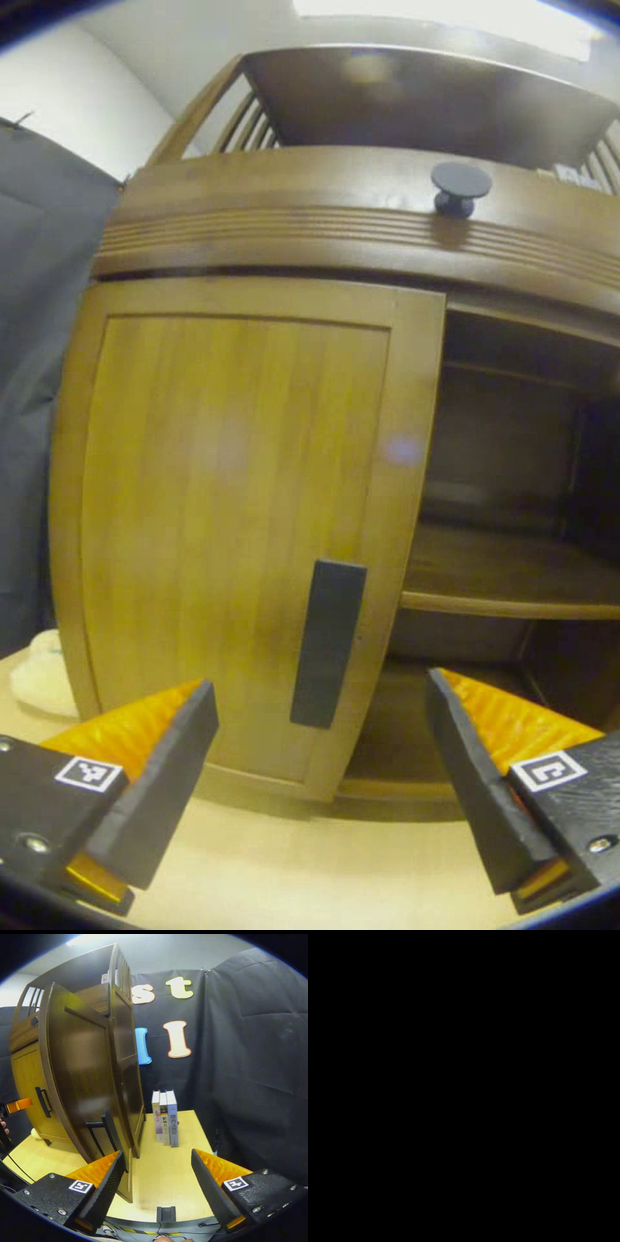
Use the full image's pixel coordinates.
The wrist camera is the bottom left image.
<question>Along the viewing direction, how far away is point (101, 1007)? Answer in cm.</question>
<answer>31.7</answer>
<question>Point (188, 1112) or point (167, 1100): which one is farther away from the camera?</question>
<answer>point (188, 1112)</answer>
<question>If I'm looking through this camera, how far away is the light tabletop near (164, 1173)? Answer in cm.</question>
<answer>40.2</answer>
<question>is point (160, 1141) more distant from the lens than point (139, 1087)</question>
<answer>No.</answer>
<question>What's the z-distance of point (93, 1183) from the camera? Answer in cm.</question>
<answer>7.1</answer>
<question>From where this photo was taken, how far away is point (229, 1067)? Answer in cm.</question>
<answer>71.6</answer>
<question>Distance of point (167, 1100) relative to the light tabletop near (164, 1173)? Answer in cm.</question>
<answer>31.1</answer>
